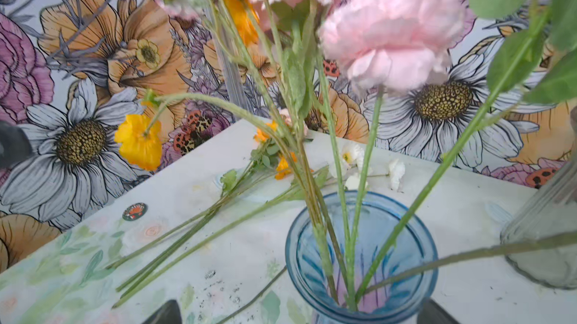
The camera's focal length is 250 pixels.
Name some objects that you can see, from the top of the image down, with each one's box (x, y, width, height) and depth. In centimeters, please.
white flower: [363, 37, 190, 131]; 55.5 cm
yellow flower: [136, 39, 25, 31]; 63.0 cm
yellow flower: [114, 114, 48, 57]; 25.8 cm
white flower: [388, 159, 17, 32]; 49.5 cm
round red black sticker: [122, 203, 26, 18]; 55.5 cm

